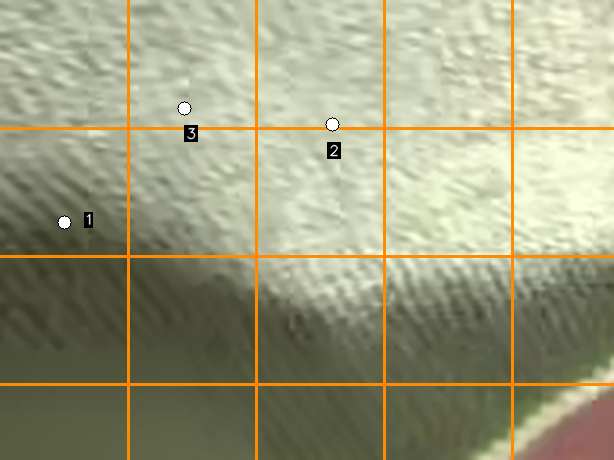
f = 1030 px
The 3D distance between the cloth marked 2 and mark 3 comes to 0.015 meters.
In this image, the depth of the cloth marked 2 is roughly 0.102 meters.
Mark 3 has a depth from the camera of 0.095 meters.
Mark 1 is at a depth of 0.099 meters.
